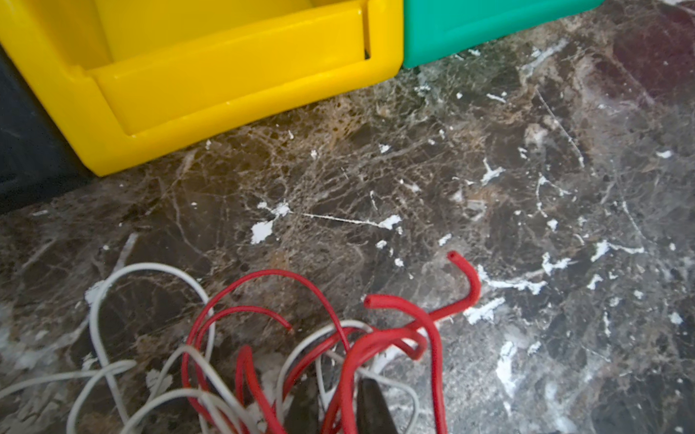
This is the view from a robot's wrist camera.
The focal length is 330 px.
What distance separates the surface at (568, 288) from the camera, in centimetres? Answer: Roughly 15.4 centimetres.
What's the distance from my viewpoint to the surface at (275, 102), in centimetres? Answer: Roughly 11.9 centimetres.
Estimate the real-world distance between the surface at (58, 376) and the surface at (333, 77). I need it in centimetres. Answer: Roughly 14.0 centimetres.
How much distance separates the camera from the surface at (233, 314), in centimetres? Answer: Roughly 12.7 centimetres.
